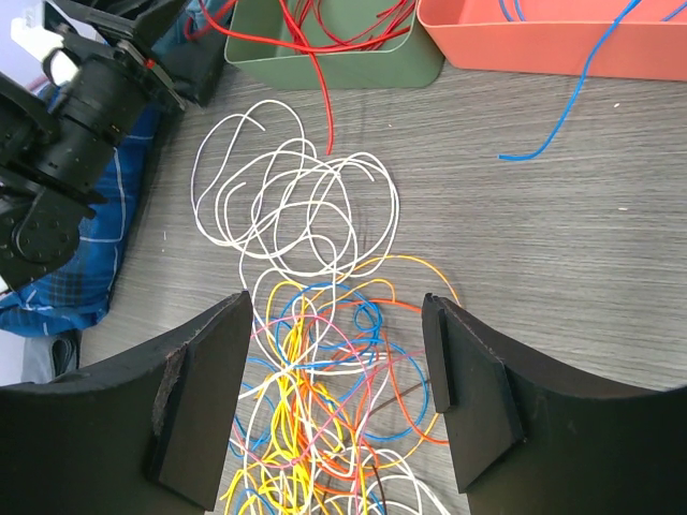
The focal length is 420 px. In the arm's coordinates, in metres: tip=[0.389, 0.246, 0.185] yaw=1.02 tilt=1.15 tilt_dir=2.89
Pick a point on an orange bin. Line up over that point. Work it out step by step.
Orange bin: pixel (559, 32)
Spot straight below the gripper: (474, 321)
Gap right in the image ≈ 0.072 m
Gap up in the image ≈ 0.150 m
Image right, in the arm's axes = (cos(yaw), sin(yaw)) = (cos(1.02), sin(1.02)) = (0.523, 0.852)
Image up, in the arm's axes = (-sin(yaw), cos(yaw)) = (-0.852, 0.523)
Move = gap right × image right + gap up × image up = 0.072 × (0.523, 0.852) + 0.150 × (-0.852, 0.523) = (-0.090, 0.140) m
Target = tip + move = (0.389, 0.246) + (-0.090, 0.140) = (0.299, 0.386) m
Distance to move = √((-0.090)² + 0.140²) = 0.166 m
Lined up before moving (within 0.02 m)? 0.166 ≥ 0.02, so no
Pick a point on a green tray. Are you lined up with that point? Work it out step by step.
Green tray: pixel (409, 61)
Spot straight below the gripper: (474, 321)
Gap right in the image ≈ -0.021 m
Gap up in the image ≈ 0.175 m
Image right, in the arm's axes = (cos(yaw), sin(yaw)) = (cos(1.02), sin(1.02)) = (0.523, 0.852)
Image up, in the arm's axes = (-sin(yaw), cos(yaw)) = (-0.852, 0.523)
Move = gap right × image right + gap up × image up = -0.021 × (0.523, 0.852) + 0.175 × (-0.852, 0.523) = (-0.160, 0.074) m
Target = tip + move = (0.389, 0.246) + (-0.160, 0.074) = (0.229, 0.320) m
Distance to move = √((-0.160)² + 0.074²) = 0.176 m
Lined up (within 0.02 m)? 0.176 ≥ 0.02, so no
